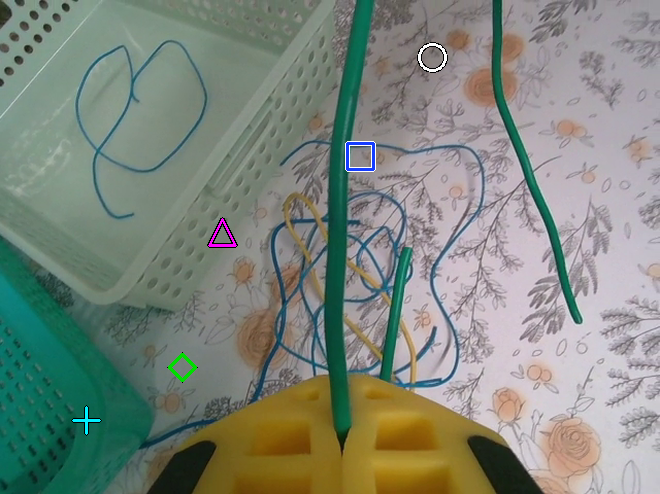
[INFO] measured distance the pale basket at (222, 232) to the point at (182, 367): 4 in
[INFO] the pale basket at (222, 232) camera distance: 12 in
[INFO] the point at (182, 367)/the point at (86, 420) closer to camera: The point at (86, 420)
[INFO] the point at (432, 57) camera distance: 13 in
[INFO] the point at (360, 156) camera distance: 12 in
